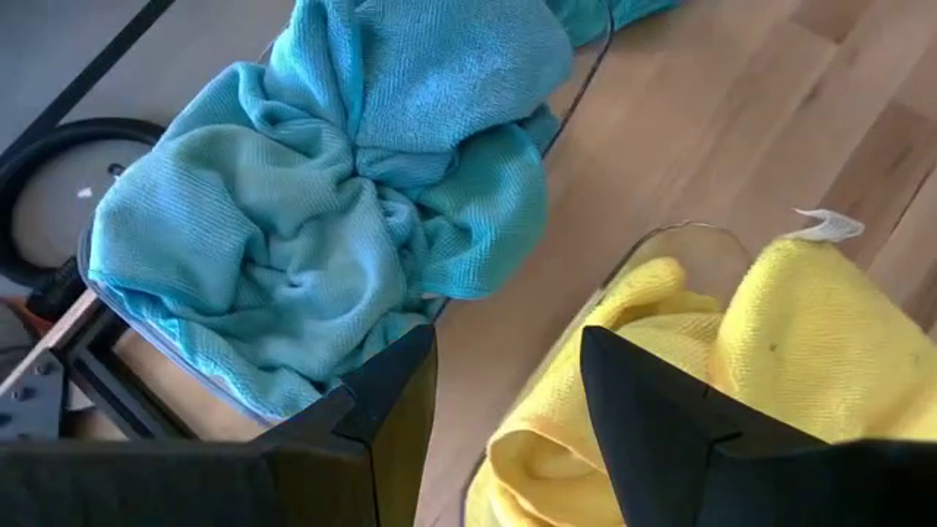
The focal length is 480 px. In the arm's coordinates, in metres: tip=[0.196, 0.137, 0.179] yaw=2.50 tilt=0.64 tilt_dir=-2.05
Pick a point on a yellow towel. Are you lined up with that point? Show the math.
Yellow towel: pixel (811, 350)
Spot straight below the gripper: (528, 383)
Offset right in the image ~ 0.112 m
Offset up in the image ~ 0.007 m
Image right, in the arm's axes = (cos(yaw), sin(yaw)) = (cos(2.50), sin(2.50)) = (-0.801, 0.598)
Image up, in the arm's axes = (-sin(yaw), cos(yaw)) = (-0.598, -0.801)
Move = offset right * image right + offset up * image up = 0.112 * (-0.801, 0.598) + 0.007 * (-0.598, -0.801) = (-0.094, 0.061) m
Goal = tip + move = (0.196, 0.137) + (-0.094, 0.061) = (0.102, 0.198) m
Distance to move = sqrt((-0.094)**2 + 0.061**2) = 0.112 m
Lined up (within 0.02 m)? 0.112 >= 0.02, so no
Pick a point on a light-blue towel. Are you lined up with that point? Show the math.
Light-blue towel: pixel (330, 199)
Spot straight below the gripper: (528, 383)
Offset right in the image ~ -0.090 m
Offset up in the image ~ 0.082 m
Image right, in the arm's axes = (cos(yaw), sin(yaw)) = (cos(2.50), sin(2.50)) = (-0.801, 0.598)
Image up, in the arm's axes = (-sin(yaw), cos(yaw)) = (-0.598, -0.801)
Move = offset right * image right + offset up * image up = -0.090 * (-0.801, 0.598) + 0.082 * (-0.598, -0.801) = (0.023, -0.120) m
Goal = tip + move = (0.196, 0.137) + (0.023, -0.120) = (0.219, 0.017) m
Distance to move = sqrt(0.023**2 + (-0.120)**2) = 0.122 m
Lined up (within 0.02 m)? 0.122 >= 0.02, so no
